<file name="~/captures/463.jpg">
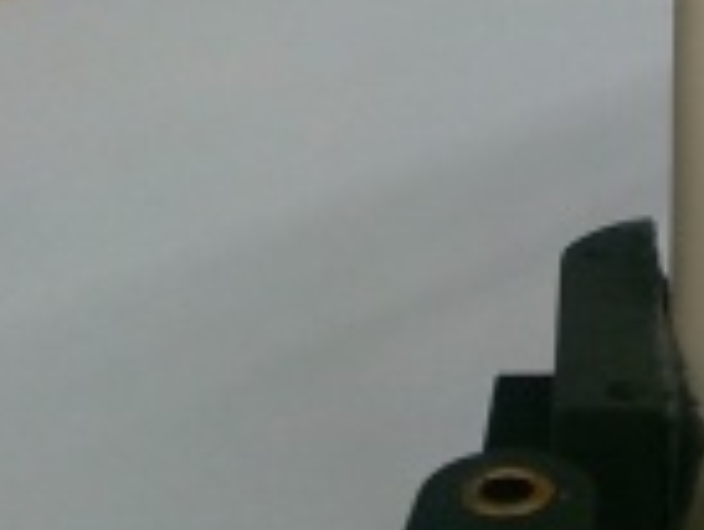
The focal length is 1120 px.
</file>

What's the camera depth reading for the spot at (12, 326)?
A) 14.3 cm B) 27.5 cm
B) 27.5 cm
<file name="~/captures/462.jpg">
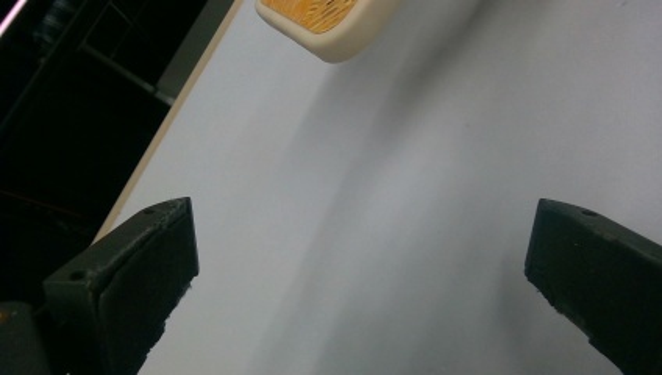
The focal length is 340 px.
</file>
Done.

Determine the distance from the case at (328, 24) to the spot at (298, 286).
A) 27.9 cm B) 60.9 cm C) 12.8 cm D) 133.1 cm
C) 12.8 cm
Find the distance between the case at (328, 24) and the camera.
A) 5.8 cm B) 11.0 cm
B) 11.0 cm
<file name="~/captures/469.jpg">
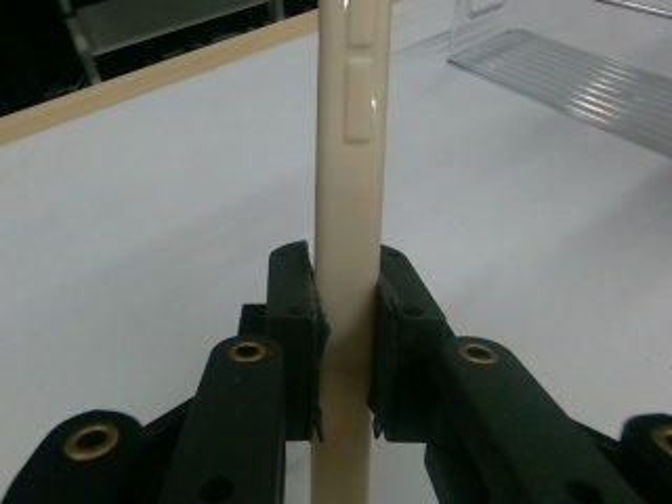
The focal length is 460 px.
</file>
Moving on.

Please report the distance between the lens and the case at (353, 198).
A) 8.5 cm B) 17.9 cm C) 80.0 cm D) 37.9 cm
A) 8.5 cm
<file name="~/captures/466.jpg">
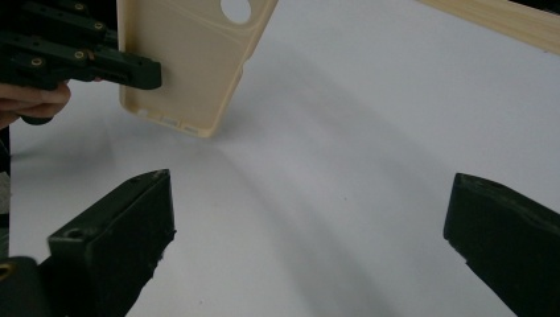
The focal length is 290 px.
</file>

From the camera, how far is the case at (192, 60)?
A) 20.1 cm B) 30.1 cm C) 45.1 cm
A) 20.1 cm
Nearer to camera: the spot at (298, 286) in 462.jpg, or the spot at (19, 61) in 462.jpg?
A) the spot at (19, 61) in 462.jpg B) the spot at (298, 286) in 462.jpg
B) the spot at (298, 286) in 462.jpg
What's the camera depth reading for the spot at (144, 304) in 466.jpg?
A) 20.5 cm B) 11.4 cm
A) 20.5 cm
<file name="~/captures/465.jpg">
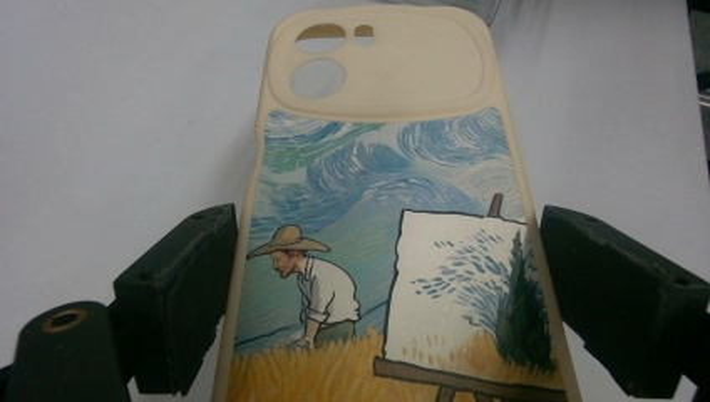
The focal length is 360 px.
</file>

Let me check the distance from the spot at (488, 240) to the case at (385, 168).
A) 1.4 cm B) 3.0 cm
B) 3.0 cm
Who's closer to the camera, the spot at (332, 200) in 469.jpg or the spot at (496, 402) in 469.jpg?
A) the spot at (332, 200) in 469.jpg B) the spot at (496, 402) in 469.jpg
B) the spot at (496, 402) in 469.jpg
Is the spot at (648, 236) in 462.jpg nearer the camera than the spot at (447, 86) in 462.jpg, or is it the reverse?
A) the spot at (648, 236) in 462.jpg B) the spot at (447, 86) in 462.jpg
A) the spot at (648, 236) in 462.jpg
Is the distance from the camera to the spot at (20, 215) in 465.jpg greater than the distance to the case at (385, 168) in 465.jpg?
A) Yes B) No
A) Yes
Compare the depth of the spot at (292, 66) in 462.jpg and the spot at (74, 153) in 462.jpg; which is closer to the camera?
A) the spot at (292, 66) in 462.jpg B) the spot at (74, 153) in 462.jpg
A) the spot at (292, 66) in 462.jpg
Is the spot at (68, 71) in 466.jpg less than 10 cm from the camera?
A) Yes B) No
B) No
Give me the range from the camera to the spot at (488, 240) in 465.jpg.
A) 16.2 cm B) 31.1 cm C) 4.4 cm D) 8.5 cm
D) 8.5 cm
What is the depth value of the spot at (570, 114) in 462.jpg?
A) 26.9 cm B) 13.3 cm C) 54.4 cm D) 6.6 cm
B) 13.3 cm
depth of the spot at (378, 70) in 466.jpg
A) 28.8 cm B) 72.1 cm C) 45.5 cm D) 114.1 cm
A) 28.8 cm
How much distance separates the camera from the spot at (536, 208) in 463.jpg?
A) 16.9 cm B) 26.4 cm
B) 26.4 cm
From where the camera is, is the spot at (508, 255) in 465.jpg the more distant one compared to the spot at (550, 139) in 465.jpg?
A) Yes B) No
B) No
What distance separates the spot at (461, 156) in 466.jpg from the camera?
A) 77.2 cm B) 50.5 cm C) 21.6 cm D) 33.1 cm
C) 21.6 cm
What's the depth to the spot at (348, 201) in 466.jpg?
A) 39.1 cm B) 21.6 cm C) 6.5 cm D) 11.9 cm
B) 21.6 cm
